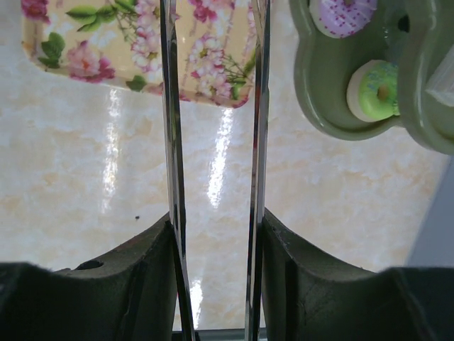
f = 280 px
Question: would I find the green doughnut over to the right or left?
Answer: right

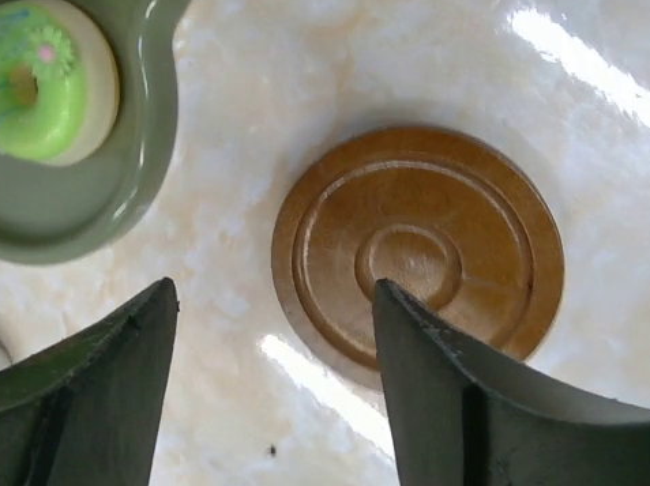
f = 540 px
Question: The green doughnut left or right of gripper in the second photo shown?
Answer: left

